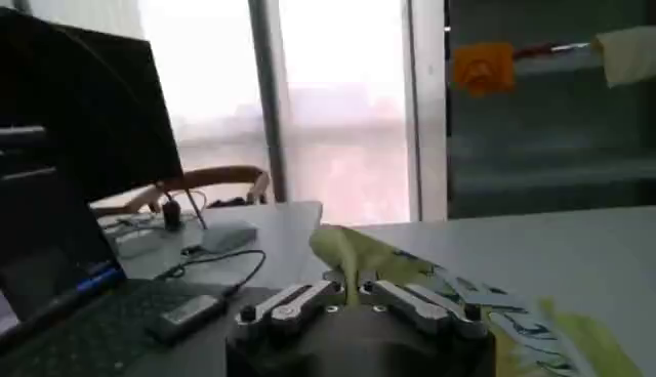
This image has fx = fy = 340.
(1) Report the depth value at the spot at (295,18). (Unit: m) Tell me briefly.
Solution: The spot at (295,18) sits about 1.62 m away.
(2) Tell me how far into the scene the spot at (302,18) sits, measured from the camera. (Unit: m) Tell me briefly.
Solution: Approximately 1.62 m.
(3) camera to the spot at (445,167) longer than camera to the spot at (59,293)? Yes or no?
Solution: yes
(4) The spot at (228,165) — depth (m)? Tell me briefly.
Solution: The camera is 1.84 m from the spot at (228,165).
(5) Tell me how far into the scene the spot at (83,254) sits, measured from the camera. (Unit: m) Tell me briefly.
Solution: Roughly 0.43 m from the viewpoint.
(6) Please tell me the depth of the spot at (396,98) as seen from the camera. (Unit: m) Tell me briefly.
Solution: About 1.65 m.
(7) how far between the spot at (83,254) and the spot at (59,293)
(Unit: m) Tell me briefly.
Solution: They're about 0.05 m apart.
